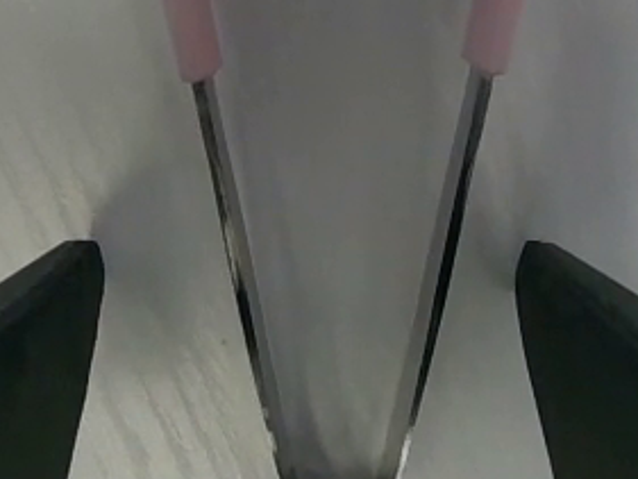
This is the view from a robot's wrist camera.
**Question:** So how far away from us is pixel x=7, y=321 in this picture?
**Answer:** The depth is 109 mm.

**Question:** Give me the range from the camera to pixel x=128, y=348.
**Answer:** I'd estimate 158 mm.

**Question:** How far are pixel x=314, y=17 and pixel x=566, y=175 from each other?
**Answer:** ~49 mm

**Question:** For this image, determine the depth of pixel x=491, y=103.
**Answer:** Its depth is about 144 mm.

